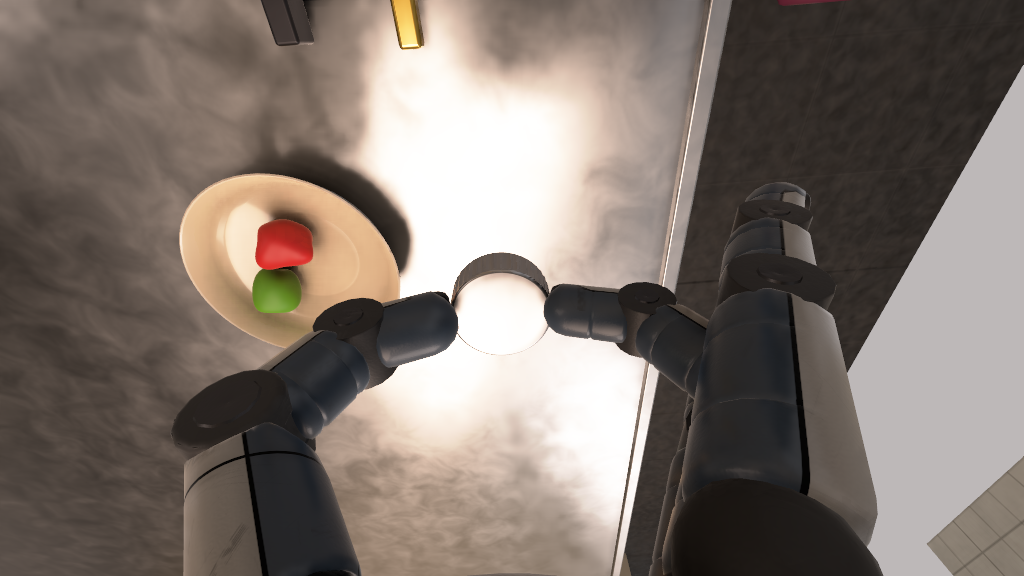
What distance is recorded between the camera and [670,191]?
0.427 metres

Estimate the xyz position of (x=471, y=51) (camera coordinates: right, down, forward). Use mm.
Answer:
(-36, -213, 349)

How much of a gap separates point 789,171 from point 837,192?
0.214m

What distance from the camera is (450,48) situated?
34.7cm

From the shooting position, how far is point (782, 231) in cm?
8.7

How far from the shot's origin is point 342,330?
0.341ft

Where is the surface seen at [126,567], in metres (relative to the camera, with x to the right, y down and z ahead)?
(-0.865, 0.627, 0.870)

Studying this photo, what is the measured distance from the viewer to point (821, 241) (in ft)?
4.767

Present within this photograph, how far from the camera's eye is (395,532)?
82.3cm

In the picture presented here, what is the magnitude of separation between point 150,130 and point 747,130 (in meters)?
1.426

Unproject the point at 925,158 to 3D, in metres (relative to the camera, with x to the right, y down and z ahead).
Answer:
(1.378, -0.432, 1.292)

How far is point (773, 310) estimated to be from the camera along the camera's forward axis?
0.063 meters

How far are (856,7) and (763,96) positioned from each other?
282 mm

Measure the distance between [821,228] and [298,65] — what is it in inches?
67.23

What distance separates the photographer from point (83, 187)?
40.4 centimetres

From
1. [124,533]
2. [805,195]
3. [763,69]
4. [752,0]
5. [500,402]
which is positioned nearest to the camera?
[805,195]

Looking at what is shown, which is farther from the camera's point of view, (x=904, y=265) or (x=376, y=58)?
(x=904, y=265)

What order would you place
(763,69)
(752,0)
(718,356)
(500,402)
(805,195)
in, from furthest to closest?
(763,69), (752,0), (500,402), (805,195), (718,356)

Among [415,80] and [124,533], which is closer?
[415,80]

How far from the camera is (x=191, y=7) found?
0.325 m

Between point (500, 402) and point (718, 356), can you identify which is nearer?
point (718, 356)

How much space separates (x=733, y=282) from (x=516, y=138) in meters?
0.354

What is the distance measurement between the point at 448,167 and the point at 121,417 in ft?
2.155
